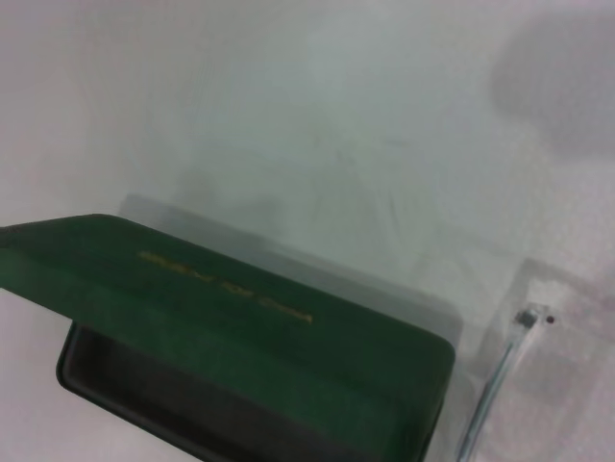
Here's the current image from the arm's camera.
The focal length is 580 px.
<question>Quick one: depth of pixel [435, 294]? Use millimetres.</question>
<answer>234</answer>
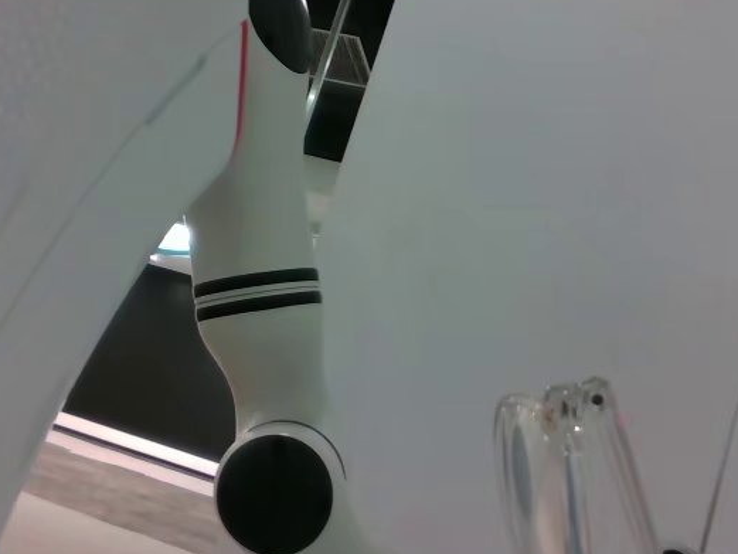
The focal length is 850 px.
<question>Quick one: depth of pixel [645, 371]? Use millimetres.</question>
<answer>731</answer>
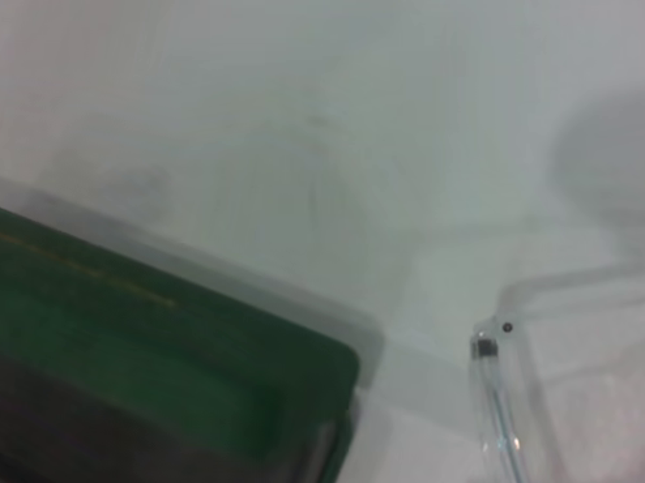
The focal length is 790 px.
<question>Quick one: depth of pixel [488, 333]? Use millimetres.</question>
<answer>239</answer>
